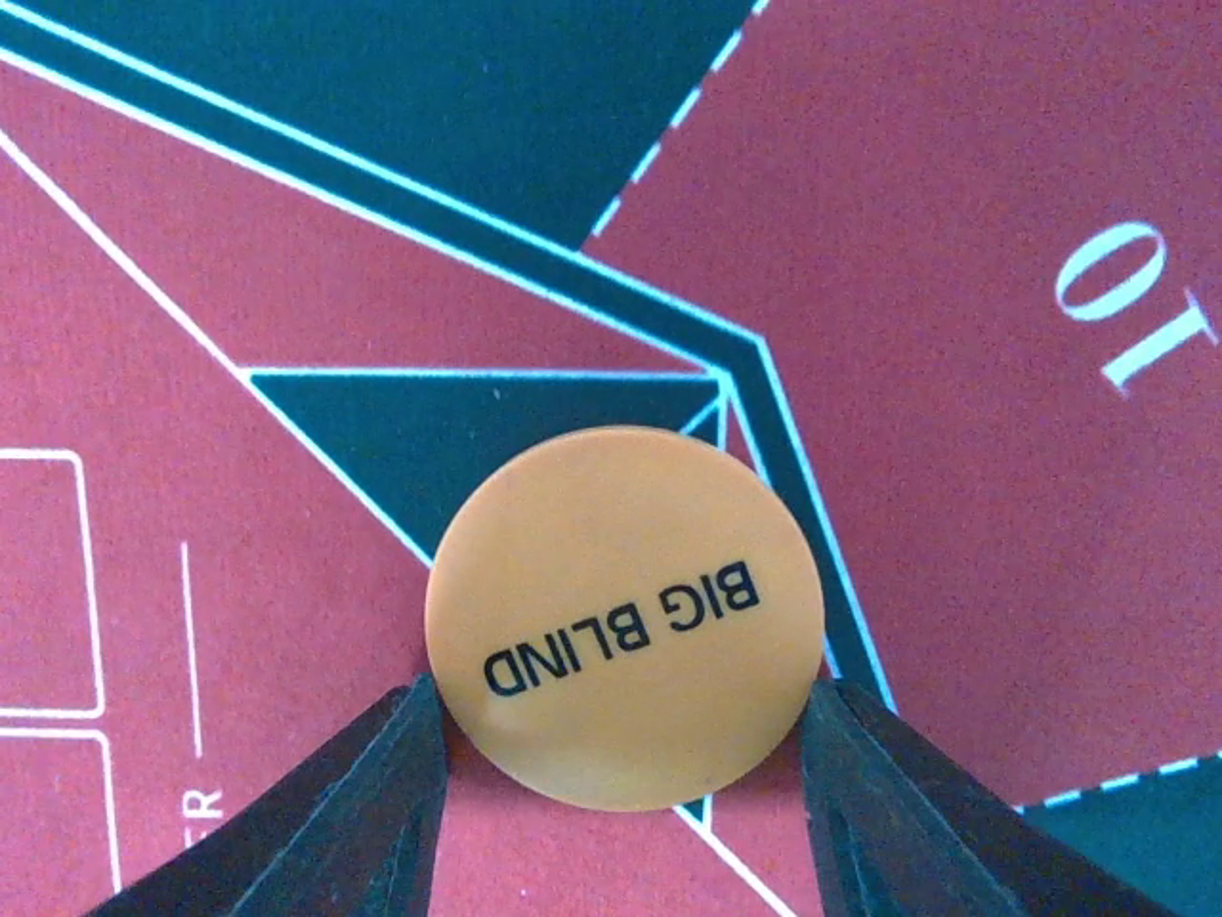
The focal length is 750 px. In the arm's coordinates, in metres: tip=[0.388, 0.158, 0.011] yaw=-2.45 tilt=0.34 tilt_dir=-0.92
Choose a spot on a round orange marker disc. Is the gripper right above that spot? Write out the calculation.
Round orange marker disc: pixel (625, 602)
Where the gripper would land: (625, 721)
Error right in the picture ≈ 0.000 m
Error up in the picture ≈ 0.018 m
Picture right, in the arm's axes = (cos(yaw), sin(yaw)) = (cos(-2.45), sin(-2.45)) = (-0.770, -0.638)
Picture up, in the arm's axes = (-sin(yaw), cos(yaw)) = (0.638, -0.770)
Move = error right × picture right + error up × picture up = 0.000 × (-0.770, -0.638) + 0.018 × (0.638, -0.770) = (0.011, -0.014) m
Target = tip + move = (0.388, 0.158) + (0.011, -0.014) = (0.399, 0.144) m
Length of the move = √(0.011² + (-0.014)²) = 0.018 m
Lined up (within 0.02 m)? 0.018 < 0.02, so yes
